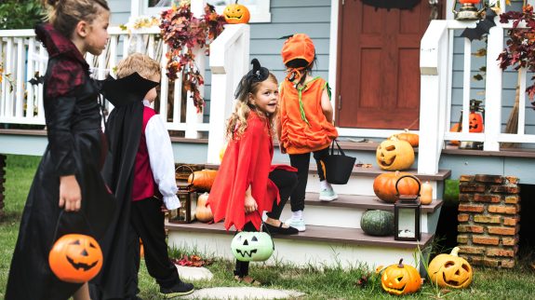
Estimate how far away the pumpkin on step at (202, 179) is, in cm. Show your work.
Edge pixels: (187, 180), (214, 180)
True size ≈ 21.8 cm
Size in the image = 214 − 187 = 27 px
Focal length ≈ 780 px
Depth = focal length × true size / size in the image = 780 × 21.8 / 27 = 629.8 cm
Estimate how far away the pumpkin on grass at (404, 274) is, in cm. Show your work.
Edge pixels: (380, 279), (422, 279)
True size ≈ 26.5 cm
Size in the image = 422 − 380 = 42 px
Depth = focal length × true size / size in the image = 780 × 26.5 / 42 = 492.1 cm
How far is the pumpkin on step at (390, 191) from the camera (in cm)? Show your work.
Edge pixels: (372, 187), (420, 187)
True size ≈ 35.8 cm
Size in the image = 420 − 372 = 48 px
Depth = focal length × true size / size in the image = 780 × 35.8 / 48 = 581.7 cm
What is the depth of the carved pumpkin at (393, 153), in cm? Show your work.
Edge pixels: (375, 155), (414, 155)
True size ≈ 32.4 cm
Size in the image = 414 − 375 = 39 px
Depth = focal length × true size / size in the image = 780 × 32.4 / 39 = 648.0 cm
